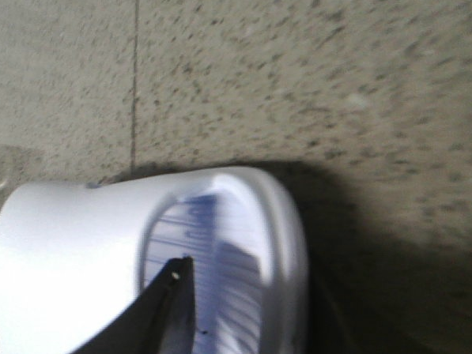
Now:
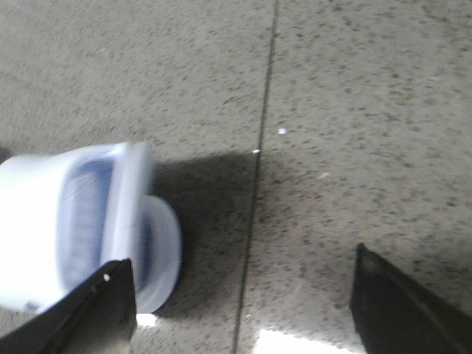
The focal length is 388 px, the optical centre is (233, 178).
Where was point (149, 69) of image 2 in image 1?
[37, 131]
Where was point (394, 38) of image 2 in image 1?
[240, 117]
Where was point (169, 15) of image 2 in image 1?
[49, 63]
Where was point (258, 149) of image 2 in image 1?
hidden
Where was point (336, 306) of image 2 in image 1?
out of view
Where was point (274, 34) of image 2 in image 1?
[133, 98]
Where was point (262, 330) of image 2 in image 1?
out of view
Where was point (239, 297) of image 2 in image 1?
out of view
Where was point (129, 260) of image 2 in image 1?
on the gripper
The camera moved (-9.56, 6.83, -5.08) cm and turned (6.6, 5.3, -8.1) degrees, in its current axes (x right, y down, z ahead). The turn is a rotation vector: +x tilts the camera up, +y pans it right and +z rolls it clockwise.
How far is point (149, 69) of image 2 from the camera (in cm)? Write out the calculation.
In image 1: (37, 131)
Lens distortion: small
Without the rotation = (37, 131) rotated by (-6.6, -5.3, 8.1) degrees = (-2, 144)
Shift in x = -2 − 149 = -151 px
Pixels from centre = -2 − 233 = -235 px
Depth = (focal length × move right − pixels from centre × move ahead) ÷ shift = (388 × (-9.56) − (-235) × (-5.08)) ÷ (-151) = (-3709.28 − 1193.8) ÷ (-151) = -4903.08 ÷ (-151) = 32.5 cm
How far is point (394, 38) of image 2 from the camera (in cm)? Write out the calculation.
In image 1: (240, 117)
Lens distortion: small
Without the rotation = (240, 117) rotated by (-6.6, -5.3, 8.1) degrees = (210, 161)
Shift in x = 210 − 394 = -184 px
Pixels from centre = 210 − 233 = -23 px
Depth = (focal length × move right − pixels from centre × move ahead) ÷ shift = (388 × (-9.56) − (-23) × (-5.08)) ÷ (-184) = (-3709.28 − 116.84) ÷ (-184) = -3826.12 ÷ (-184) = 20.8 cm
